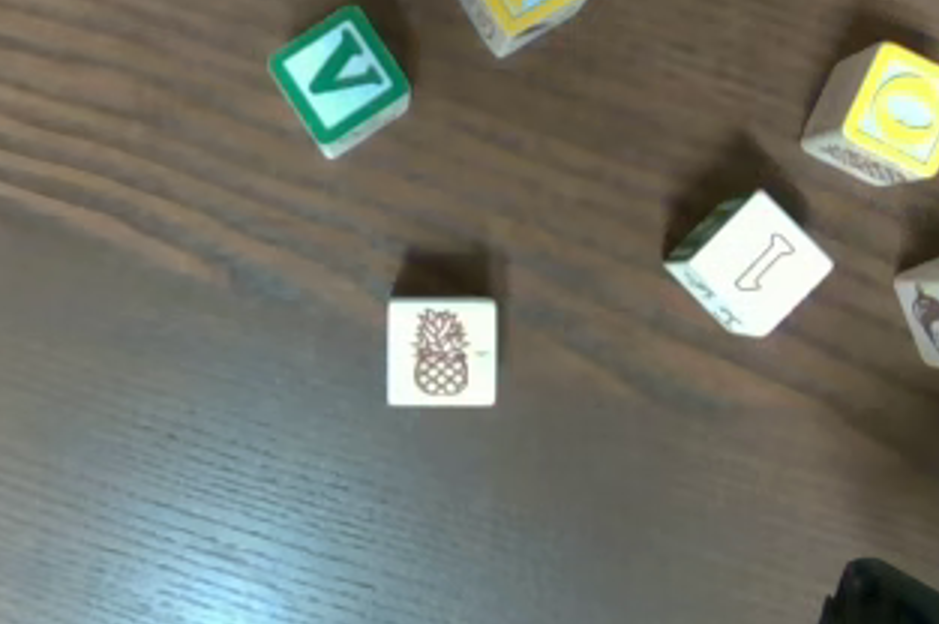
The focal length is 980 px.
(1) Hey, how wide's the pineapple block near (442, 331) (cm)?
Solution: 3.0 cm
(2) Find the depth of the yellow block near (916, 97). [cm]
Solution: 27.0 cm
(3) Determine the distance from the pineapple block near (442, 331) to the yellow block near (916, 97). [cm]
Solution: 14.7 cm
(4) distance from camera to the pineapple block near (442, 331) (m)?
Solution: 0.272 m
